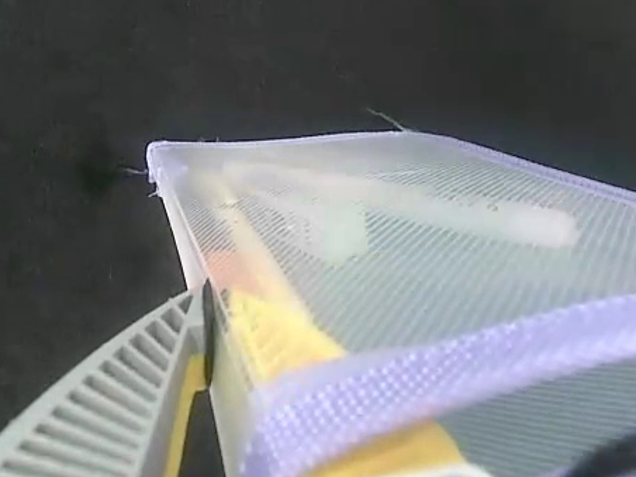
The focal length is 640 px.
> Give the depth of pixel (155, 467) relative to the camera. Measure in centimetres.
approximately 9.4 centimetres
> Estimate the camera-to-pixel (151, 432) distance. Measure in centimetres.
approximately 9.3 centimetres
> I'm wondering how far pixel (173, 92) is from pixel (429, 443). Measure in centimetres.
approximately 20.9 centimetres
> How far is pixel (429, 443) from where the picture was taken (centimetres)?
approximately 9.4 centimetres
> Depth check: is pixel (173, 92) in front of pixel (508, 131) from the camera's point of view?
yes
